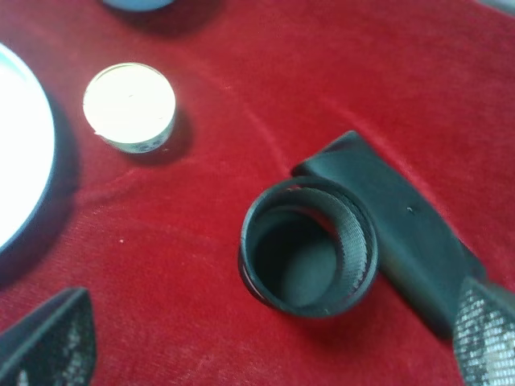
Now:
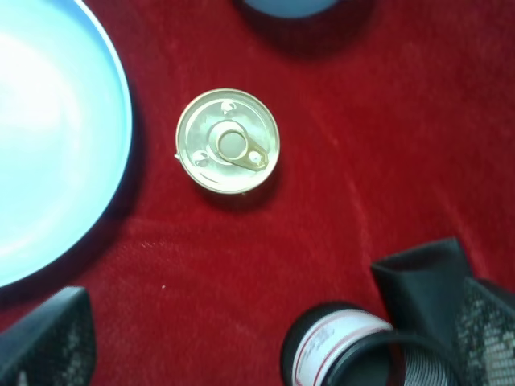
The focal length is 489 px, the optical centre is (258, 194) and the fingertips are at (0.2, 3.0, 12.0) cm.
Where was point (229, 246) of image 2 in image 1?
[167, 193]
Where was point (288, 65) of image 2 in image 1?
[171, 43]
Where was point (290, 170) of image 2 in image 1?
[198, 120]
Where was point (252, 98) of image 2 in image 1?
[142, 67]
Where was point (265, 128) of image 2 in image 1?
[158, 85]
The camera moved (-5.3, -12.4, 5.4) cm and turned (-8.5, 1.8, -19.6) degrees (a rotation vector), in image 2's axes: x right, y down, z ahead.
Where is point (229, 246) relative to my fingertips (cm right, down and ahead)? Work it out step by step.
Same point in image 1: (167, 193)
Lens distortion: small
With the camera's turn undone = (167, 193) rotated by (8.5, -1.8, 19.6) degrees = (168, 87)
Parallax in y = 87 - 246 = -159 px
Pixels from centre = 87 - 194 = -107 px
Depth = (focal length * move down - pixels from centre * move ahead) / parallax = (489 * (-12.4) - (-107) * 5.4) / (-159) = (-6063.6 - (-577.8)) / (-159) = -5485.8 / (-159) = 34.5 cm
Right of the camera = (x - centre x) * depth / focal length = (229 - 258) * 34.5 / 489 = -2.0 cm
Down from the camera = (y - centre y) * depth / focal length = (246 - 194) * 34.5 / 489 = 3.7 cm
From the fingertips = (right, down, depth) - fingertips = (-2.0, 3.7, 34.5) - (0.2, 3.0, 12.0) = (-2.2, 0.7, 22.5) cm
Between the fingers? no
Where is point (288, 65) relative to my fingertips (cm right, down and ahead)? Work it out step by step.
Same point in image 1: (171, 43)
Lens distortion: small
With the camera's turn undone = (171, 43) rotated by (8.5, -1.8, 19.6) degrees = (222, -66)
Parallax in y = -66 - 65 = -131 px
Pixels from centre = -66 - 194 = -260 px
Depth = (focal length * move down - pixels from centre * move ahead) / parallax = (489 * (-12.4) - (-260) * 5.4) / (-131) = (-6063.6 - (-1404)) / (-131) = -4659.6 / (-131) = 35.6 cm
Right of the camera = (x - centre x) * depth / focal length = (288 - 258) * 35.6 / 489 = 2.2 cm
Down from the camera = (y - centre y) * depth / focal length = (65 - 194) * 35.6 / 489 = -9.4 cm
From the fingertips = (right, down, depth) - fingertips = (2.2, -9.4, 35.6) - (0.2, 3.0, 12.0) = (2.0, -12.4, 23.6) cm
Between the fingers? no
